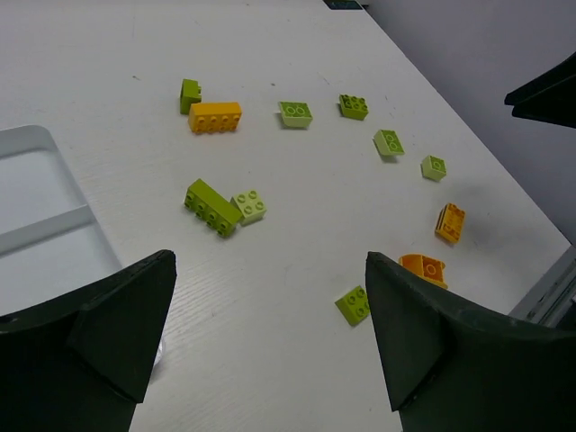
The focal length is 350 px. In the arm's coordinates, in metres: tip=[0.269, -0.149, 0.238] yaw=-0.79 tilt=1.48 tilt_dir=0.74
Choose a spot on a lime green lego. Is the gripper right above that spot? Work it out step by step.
Lime green lego: pixel (202, 200)
Going straight down, the gripper lands at: (188, 363)
Error right in the image ~ -0.013 m (measured in the arm's xy plane; from this camera angle, the point appears right of the landing spot)
Error up in the image ~ 0.158 m
Image right, in the arm's axes = (cos(yaw), sin(yaw)) = (cos(-0.79), sin(-0.79)) = (0.704, -0.710)
Image up, in the arm's axes = (-sin(yaw), cos(yaw)) = (0.710, 0.704)
Move = error right * image right + error up * image up = -0.013 * (0.704, -0.710) + 0.158 * (0.710, 0.704) = (0.103, 0.120) m
Target = tip + move = (0.269, -0.149) + (0.103, 0.120) = (0.372, -0.029) m
Length of the move = sqrt(0.103**2 + 0.120**2) = 0.158 m
Lined up (within 0.02 m)? 0.158 >= 0.02, so no
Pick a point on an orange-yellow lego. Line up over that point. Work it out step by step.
Orange-yellow lego: pixel (427, 267)
Going straight down, the gripper lands at: (188, 363)
Error right in the image ~ 0.267 m
Error up in the image ~ 0.125 m
Image right, in the arm's axes = (cos(yaw), sin(yaw)) = (cos(-0.79), sin(-0.79)) = (0.704, -0.710)
Image up, in the arm's axes = (-sin(yaw), cos(yaw)) = (0.710, 0.704)
Move = error right * image right + error up * image up = 0.267 * (0.704, -0.710) + 0.125 * (0.710, 0.704) = (0.277, -0.102) m
Target = tip + move = (0.269, -0.149) + (0.277, -0.102) = (0.546, -0.251) m
Length of the move = sqrt(0.277**2 + (-0.102)**2) = 0.295 m
Lined up already (within 0.02 m)? 0.295 >= 0.02, so no
